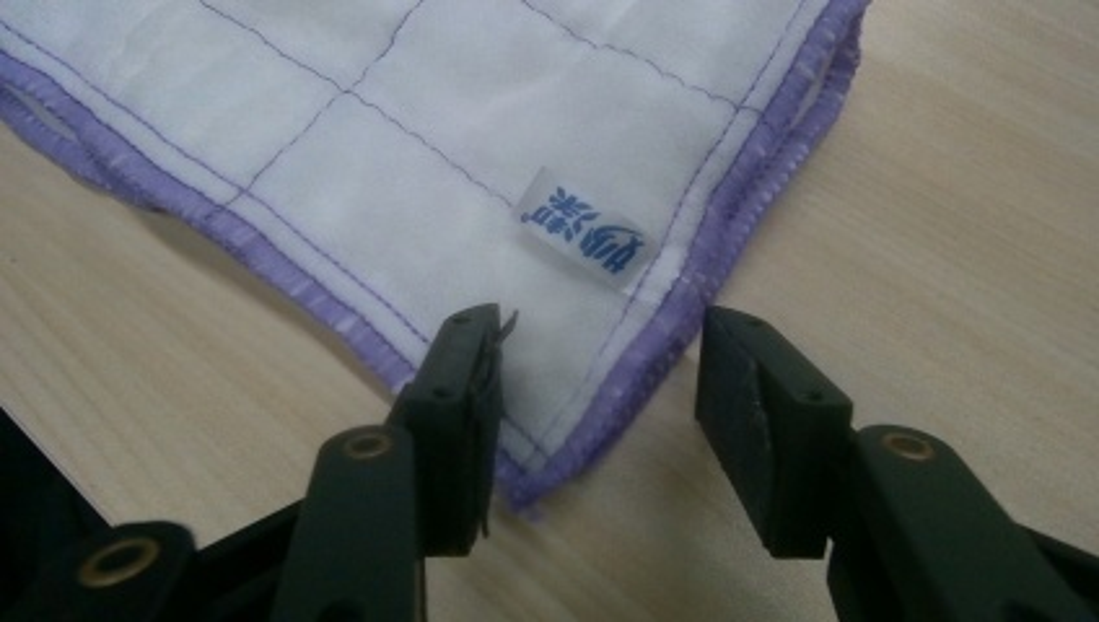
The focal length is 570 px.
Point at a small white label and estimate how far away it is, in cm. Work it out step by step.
Location: (566, 216)
Endpoints: (526, 191), (639, 266)
Size in the image = √((639 − 526)² + (266 − 191)²) = 136 px
Actual size ≈ 3.0 cm
Distance = focal length × actual size / size in the image = 570 × 3.0 / 136 = 12.6 cm
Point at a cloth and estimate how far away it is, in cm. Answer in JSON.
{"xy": [340, 128], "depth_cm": 13.3}
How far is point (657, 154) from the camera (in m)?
0.126
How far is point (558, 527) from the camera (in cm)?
10.5
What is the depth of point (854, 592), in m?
0.064
